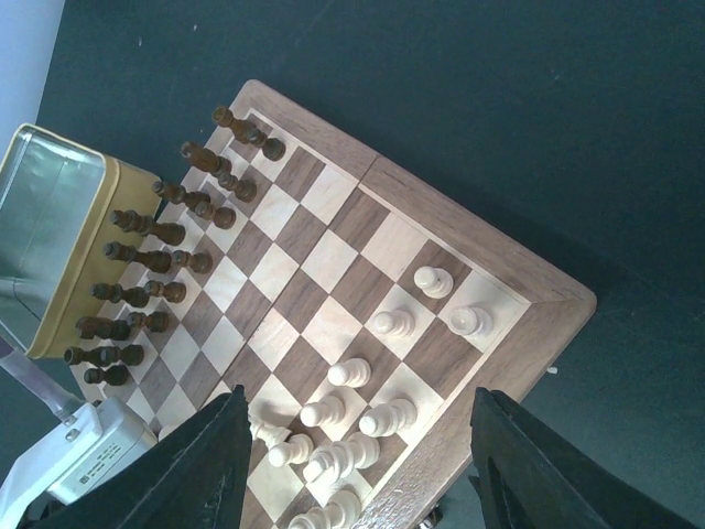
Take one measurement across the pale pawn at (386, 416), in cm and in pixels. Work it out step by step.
Actual span: about 1.4 cm
Edges: (382, 403), (393, 433)
Apparent span = sqrt((393 - 382)^2 + (433 - 403)^2) = 32 px
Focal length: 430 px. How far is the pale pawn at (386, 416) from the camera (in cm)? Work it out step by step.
Depth = focal length * actual span / apparent span = 430 * 1.4 / 32 = 18.8 cm
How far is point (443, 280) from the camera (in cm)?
21.4
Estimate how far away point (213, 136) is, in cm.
33.9
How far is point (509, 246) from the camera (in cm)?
21.5
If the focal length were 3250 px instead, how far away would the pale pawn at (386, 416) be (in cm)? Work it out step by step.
Depth = focal length * actual span / apparent span = 3250 * 1.4 / 32 = 142.2 cm
